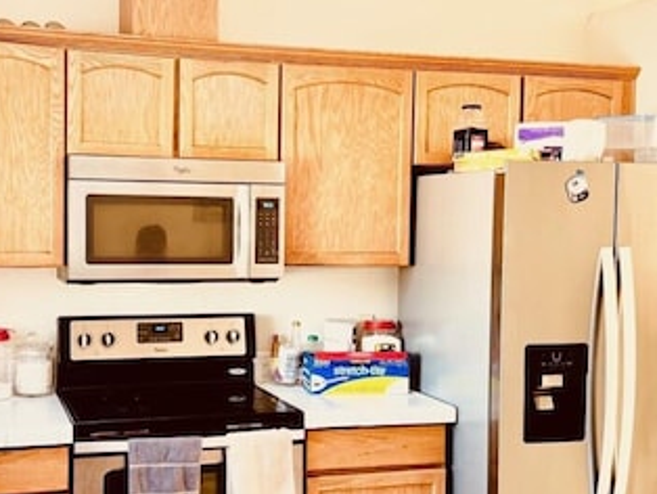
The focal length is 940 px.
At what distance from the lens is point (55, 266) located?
2951mm

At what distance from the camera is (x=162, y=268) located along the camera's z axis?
9.84 feet

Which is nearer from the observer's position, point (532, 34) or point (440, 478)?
point (440, 478)

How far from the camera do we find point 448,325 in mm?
3170

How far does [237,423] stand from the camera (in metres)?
2.80

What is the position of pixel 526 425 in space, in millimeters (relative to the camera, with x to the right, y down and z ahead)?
(598, 547, 2923)

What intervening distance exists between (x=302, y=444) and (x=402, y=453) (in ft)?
1.16

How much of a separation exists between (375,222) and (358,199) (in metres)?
0.10

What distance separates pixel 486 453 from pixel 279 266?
883 mm

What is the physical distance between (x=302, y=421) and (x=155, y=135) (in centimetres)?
103

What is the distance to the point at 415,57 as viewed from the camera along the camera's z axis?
3.32 m

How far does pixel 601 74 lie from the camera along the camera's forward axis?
3583 millimetres

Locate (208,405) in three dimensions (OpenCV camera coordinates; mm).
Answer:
(-391, 512, 3011)

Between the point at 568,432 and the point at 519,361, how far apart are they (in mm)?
280

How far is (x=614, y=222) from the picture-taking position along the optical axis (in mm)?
2974

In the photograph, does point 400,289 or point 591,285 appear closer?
point 591,285

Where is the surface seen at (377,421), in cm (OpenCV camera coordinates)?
(15, 55, 296)

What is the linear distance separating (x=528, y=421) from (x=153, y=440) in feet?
3.74

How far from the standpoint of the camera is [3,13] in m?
3.11

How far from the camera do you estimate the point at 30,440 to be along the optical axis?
8.52 ft
